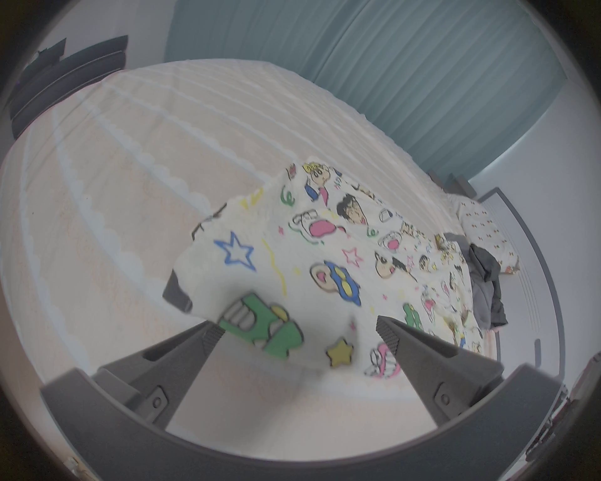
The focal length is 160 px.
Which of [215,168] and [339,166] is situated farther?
[339,166]

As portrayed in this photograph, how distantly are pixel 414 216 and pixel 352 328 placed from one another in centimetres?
36.9

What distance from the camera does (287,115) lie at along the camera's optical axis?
0.307 metres

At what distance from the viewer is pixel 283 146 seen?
231mm

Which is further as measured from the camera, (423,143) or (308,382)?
(423,143)

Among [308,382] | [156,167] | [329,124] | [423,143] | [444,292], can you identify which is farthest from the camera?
[423,143]

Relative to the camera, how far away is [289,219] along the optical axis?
5.85 inches

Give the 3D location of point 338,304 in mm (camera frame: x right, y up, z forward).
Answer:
(30, -49, 117)

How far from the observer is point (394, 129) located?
1.063 m

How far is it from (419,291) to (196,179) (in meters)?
0.317

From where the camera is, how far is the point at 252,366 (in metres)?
0.088

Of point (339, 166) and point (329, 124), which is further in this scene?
point (329, 124)

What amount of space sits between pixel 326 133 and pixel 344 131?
141mm

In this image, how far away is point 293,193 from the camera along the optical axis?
5.89 inches

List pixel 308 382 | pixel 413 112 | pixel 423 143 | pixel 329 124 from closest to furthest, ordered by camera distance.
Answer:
pixel 308 382
pixel 329 124
pixel 413 112
pixel 423 143

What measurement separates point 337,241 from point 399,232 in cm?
15.7

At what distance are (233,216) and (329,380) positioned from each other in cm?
14.1

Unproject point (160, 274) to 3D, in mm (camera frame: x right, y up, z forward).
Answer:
(-96, -23, 90)

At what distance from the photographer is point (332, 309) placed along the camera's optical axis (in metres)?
0.111

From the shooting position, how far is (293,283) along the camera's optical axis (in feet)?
0.355

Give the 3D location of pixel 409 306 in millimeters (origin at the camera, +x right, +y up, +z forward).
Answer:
(137, -81, 170)

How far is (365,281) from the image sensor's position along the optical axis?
0.161m

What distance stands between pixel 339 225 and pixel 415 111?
1.508 meters
